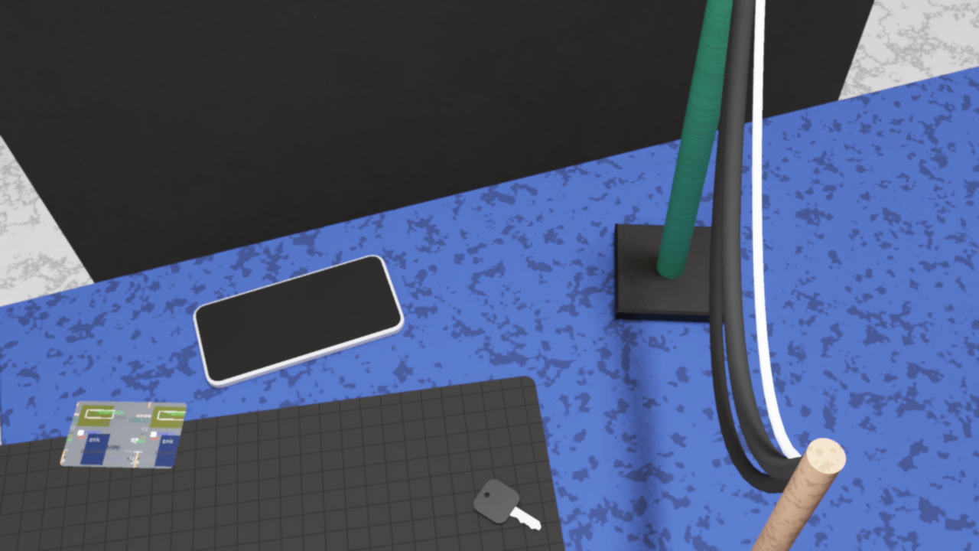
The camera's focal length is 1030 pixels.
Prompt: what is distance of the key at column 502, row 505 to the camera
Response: Roughly 737 millimetres.

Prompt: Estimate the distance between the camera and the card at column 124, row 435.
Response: It's roughly 778 millimetres from the lens.

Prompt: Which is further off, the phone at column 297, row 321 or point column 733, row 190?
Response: Looks like the phone at column 297, row 321.

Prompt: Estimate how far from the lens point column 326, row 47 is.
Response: About 1040 millimetres from the camera.

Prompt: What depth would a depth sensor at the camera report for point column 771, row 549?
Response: Close to 423 millimetres.

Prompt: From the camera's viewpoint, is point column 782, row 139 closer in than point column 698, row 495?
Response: no

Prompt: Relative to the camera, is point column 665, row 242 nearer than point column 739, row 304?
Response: no

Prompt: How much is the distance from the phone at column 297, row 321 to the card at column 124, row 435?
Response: I get 156 millimetres.

